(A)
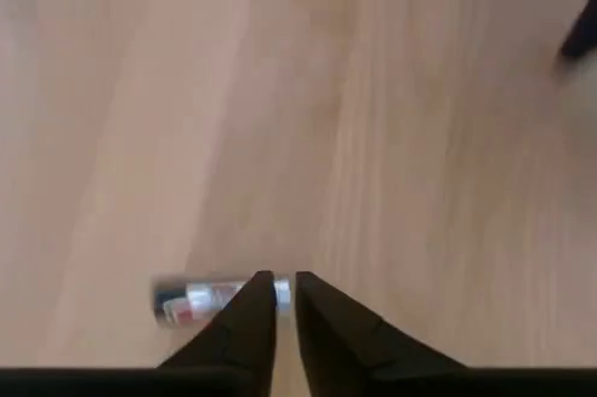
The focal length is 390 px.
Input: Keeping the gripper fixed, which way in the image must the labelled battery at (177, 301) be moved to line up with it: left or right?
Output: right
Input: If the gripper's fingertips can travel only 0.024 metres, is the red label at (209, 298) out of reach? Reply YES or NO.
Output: YES.
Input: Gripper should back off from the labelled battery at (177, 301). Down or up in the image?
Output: up
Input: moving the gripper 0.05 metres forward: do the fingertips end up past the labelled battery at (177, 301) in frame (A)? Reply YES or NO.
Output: YES.
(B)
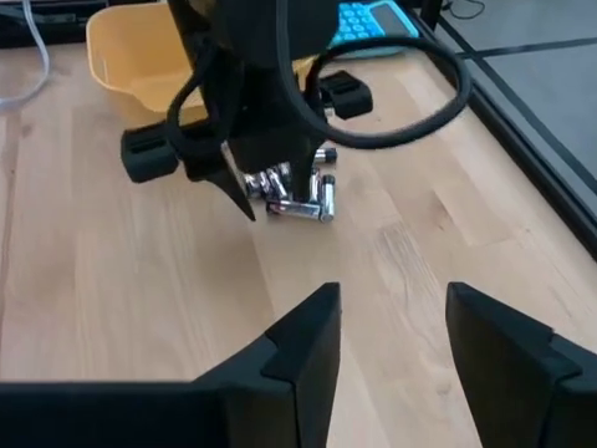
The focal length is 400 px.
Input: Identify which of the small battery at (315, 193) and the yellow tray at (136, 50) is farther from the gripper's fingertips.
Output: yellow tray
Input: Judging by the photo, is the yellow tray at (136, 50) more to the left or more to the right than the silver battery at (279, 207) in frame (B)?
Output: left
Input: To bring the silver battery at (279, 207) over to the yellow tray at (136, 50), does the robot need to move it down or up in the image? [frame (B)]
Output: up
